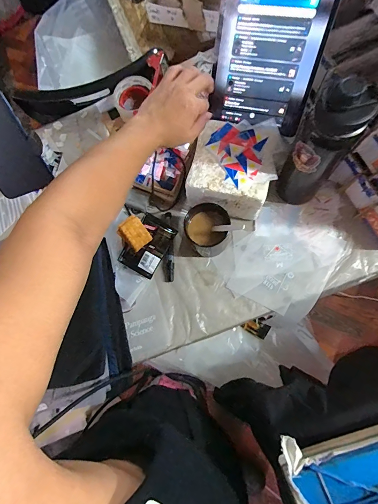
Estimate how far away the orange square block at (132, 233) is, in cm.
58.9
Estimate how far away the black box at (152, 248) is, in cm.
60.3
